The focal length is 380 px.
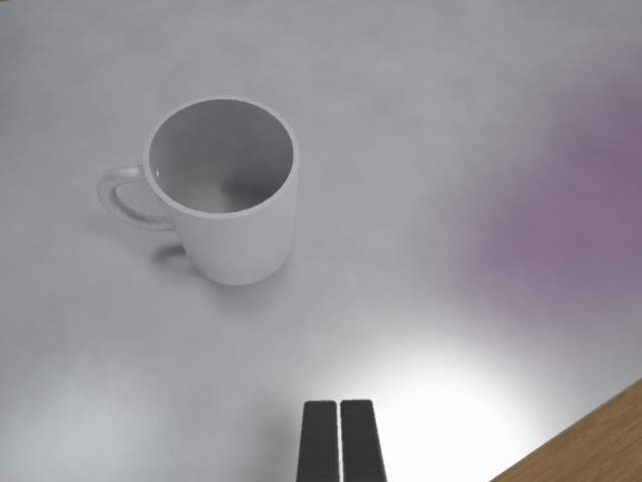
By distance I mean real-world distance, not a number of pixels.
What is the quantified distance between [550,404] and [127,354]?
0.283m

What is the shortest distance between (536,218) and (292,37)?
0.292 metres

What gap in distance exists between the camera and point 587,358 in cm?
27.6

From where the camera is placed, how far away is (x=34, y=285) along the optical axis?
0.257 m

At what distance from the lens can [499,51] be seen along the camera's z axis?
16.33 inches

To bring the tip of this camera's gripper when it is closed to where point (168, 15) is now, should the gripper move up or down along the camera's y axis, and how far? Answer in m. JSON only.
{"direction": "up", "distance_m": 0.282}

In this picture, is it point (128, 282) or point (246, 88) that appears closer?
point (128, 282)

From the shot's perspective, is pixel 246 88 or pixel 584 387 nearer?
pixel 584 387

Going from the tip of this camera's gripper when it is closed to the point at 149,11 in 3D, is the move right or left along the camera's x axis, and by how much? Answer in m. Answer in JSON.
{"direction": "left", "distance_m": 0.178}

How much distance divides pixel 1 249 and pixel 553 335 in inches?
15.71

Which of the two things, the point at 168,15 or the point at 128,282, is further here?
the point at 168,15

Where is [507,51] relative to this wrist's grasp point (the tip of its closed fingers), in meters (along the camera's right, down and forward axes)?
(0.198, -0.261, 0.302)

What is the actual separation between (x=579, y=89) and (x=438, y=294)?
0.295 m

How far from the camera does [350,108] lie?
0.356 metres

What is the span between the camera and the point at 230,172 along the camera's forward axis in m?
0.278

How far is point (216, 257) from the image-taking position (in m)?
0.228

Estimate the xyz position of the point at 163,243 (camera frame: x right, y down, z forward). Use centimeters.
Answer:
(-11.6, 0.2, 28.0)

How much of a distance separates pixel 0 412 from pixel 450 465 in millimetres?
272

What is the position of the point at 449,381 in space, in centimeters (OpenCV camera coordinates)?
(8.8, 9.5, 25.9)

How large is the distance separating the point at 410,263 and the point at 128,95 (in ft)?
0.925

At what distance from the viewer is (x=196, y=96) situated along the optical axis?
343 mm

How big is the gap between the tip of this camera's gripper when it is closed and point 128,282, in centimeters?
20.7

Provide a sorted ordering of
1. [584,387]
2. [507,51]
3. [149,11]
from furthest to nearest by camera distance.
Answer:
[507,51] → [149,11] → [584,387]

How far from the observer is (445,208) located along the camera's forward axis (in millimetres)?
319

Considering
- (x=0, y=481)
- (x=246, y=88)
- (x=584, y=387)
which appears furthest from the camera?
(x=246, y=88)

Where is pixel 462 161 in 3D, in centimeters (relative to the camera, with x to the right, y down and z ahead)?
(12.8, -7.2, 34.3)

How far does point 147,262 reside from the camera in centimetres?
27.2
